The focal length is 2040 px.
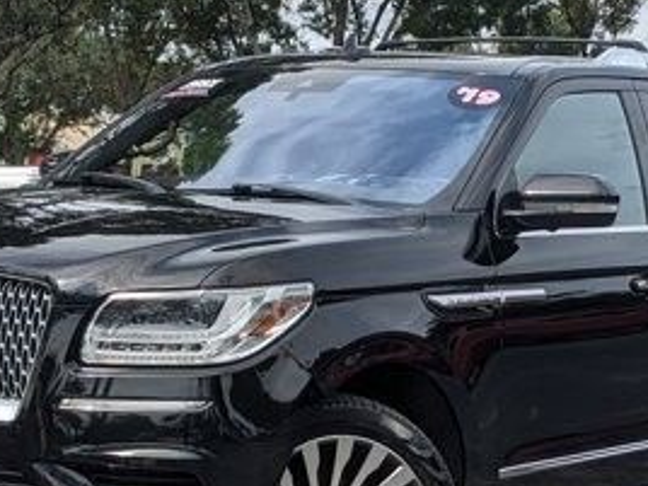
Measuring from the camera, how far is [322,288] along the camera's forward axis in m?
5.88

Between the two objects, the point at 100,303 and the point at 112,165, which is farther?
the point at 112,165

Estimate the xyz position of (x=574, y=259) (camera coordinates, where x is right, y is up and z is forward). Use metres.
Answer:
(0.84, -0.06, 6.84)

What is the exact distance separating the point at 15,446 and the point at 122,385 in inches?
13.4

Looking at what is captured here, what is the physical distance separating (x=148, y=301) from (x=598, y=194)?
166 centimetres

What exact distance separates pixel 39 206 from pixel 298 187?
0.88m

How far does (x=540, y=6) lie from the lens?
4104 cm

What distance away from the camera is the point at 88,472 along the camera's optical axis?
5547mm

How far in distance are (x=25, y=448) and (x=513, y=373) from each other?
67.5 inches

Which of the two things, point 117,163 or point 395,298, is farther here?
point 117,163

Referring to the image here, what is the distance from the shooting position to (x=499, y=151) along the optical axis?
670 centimetres

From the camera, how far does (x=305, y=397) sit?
576 cm

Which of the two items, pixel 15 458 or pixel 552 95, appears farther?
pixel 552 95

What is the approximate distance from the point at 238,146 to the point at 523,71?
1018 mm

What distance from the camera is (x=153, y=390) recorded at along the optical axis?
5.56m

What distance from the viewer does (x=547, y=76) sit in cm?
702

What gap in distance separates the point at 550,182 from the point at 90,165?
1870mm

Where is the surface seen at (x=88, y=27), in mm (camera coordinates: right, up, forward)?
(-5657, 5159, 49225)

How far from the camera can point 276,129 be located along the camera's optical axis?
7113 millimetres

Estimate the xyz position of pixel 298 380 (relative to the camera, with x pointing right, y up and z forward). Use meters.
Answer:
(-0.07, -0.39, 5.75)

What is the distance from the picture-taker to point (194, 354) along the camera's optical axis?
18.4 ft
